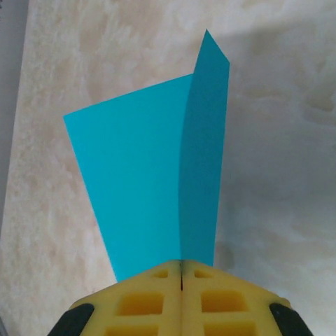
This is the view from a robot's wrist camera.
More than 20cm between the camera and the paper plane near x=147, y=164?
no
point x=184, y=269 further from lens than point x=297, y=294
no
hey which is further back, point x=327, y=30 or point x=164, y=28
point x=164, y=28
Of point x=97, y=259 and point x=313, y=81, which lies nearer to the camera?
point x=313, y=81
What depth does the camera see point x=147, y=214 at?
12.7cm
Estimate the real-world distance between point x=184, y=269 and the paper plane near x=147, y=164.
5.4cm
